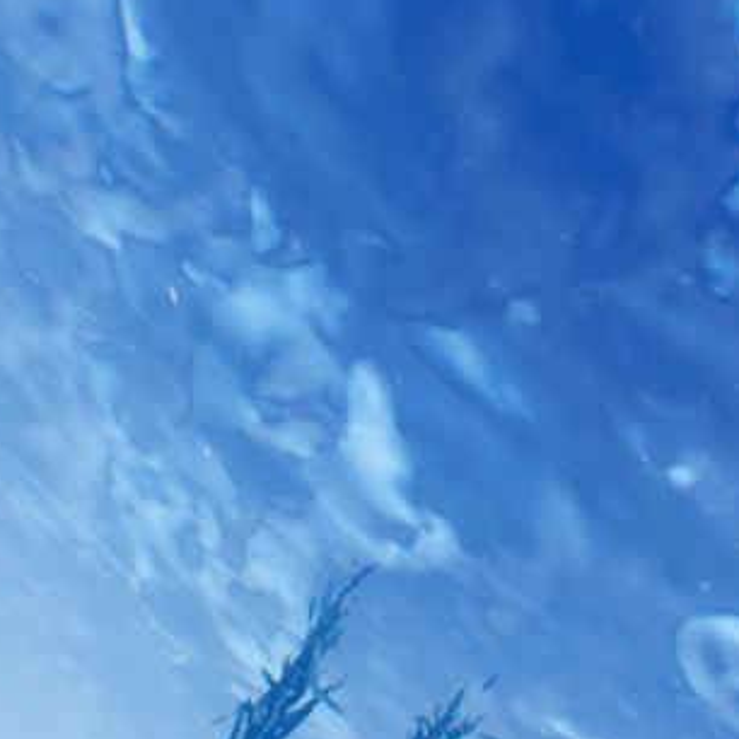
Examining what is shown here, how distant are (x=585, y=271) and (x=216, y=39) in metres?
5.96

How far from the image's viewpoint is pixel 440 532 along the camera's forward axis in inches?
549

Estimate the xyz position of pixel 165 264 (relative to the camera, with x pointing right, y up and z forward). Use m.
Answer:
(-3.55, 1.81, 14.05)

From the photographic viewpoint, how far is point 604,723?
47.2ft

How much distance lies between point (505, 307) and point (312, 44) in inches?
167

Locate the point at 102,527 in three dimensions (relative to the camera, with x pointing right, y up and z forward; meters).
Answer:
(-7.08, -4.31, 21.13)

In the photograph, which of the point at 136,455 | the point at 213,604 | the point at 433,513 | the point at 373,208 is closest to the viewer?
the point at 373,208

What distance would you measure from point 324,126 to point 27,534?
60.7 feet

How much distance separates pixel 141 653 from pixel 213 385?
531 inches

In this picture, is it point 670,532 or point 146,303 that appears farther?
point 146,303

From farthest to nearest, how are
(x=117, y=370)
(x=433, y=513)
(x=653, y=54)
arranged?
1. (x=117, y=370)
2. (x=433, y=513)
3. (x=653, y=54)

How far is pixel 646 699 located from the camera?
13398 millimetres

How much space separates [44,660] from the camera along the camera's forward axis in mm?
30062

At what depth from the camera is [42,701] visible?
109ft

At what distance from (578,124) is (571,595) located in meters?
7.99

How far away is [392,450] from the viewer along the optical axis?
13483 mm

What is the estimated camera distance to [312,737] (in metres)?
21.5

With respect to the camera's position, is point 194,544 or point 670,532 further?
point 194,544

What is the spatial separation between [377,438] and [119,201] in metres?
6.04

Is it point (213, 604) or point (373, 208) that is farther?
point (213, 604)

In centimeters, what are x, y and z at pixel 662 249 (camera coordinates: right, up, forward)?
(354, 141, 909)

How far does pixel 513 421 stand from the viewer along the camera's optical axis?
1169 centimetres

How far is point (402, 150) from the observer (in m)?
10.3
